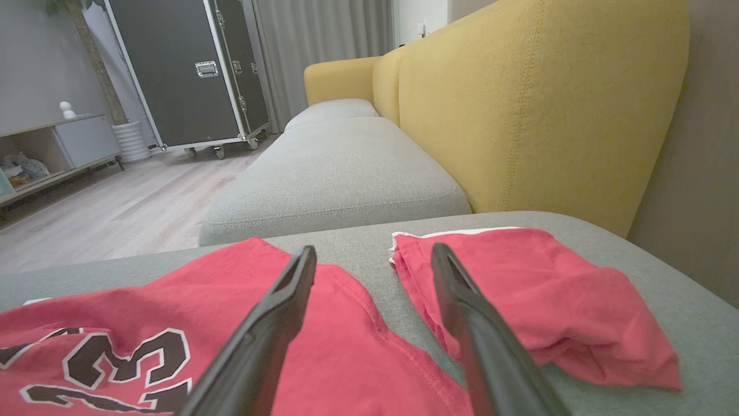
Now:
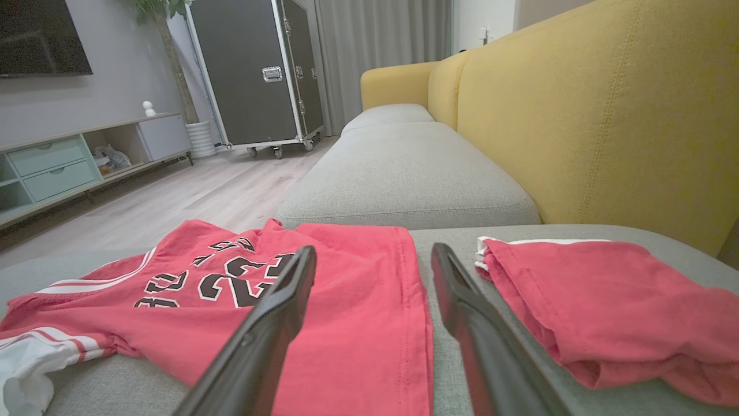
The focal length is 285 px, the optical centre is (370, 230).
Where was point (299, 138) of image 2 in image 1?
[242, 137]
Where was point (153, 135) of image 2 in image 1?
[74, 139]
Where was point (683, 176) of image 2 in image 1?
[592, 161]
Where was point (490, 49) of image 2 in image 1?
[423, 43]
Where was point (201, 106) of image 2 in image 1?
[130, 105]
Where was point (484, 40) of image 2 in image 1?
[422, 35]
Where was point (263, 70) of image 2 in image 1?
[196, 65]
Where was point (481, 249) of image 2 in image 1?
[394, 245]
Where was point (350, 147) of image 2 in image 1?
[288, 145]
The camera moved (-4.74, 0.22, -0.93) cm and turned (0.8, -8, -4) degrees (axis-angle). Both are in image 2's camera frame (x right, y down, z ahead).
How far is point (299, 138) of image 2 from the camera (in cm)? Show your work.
Match in image 1: (242, 137)
Lens distortion: small
Corrected for the turn = (242, 137) rotated by (-0.8, 8, 4) degrees = (294, 139)
Shift in x = 294 − 299 = -5 px, too small to triangulate
Estimated depth ≈ 245.8 cm
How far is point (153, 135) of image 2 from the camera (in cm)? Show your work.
Match in image 1: (74, 139)
Lens distortion: too large to triangulate
Estimated depth ≈ 223.6 cm
